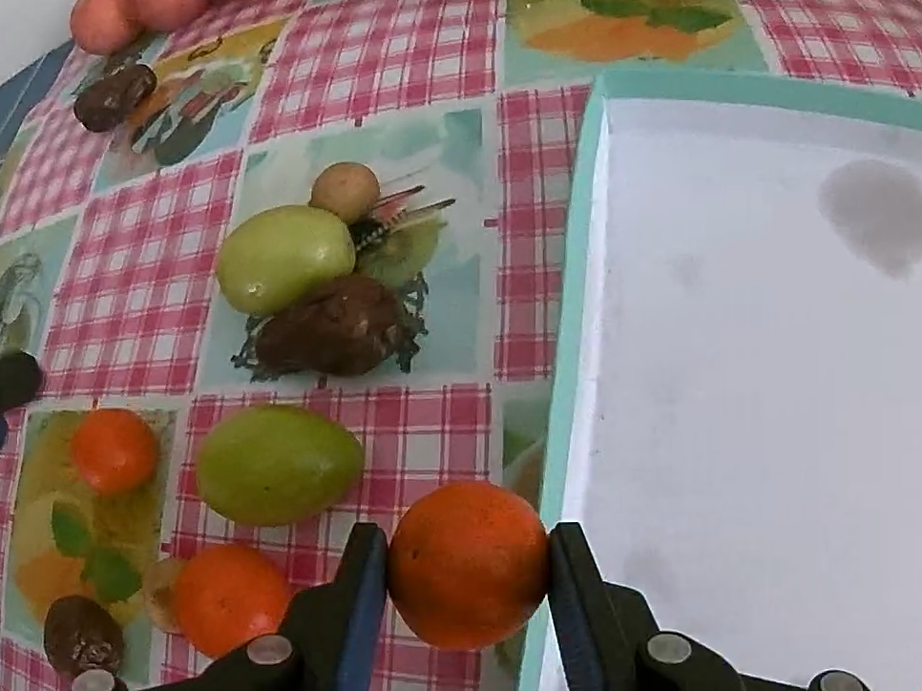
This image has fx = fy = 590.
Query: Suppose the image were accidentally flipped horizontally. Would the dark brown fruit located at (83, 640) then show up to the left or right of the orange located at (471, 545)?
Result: right
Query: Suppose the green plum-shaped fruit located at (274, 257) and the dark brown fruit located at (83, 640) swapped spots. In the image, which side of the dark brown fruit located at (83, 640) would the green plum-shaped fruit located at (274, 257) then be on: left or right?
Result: left
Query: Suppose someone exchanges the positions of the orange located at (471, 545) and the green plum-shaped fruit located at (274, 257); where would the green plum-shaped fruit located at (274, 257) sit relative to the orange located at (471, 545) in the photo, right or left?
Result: right
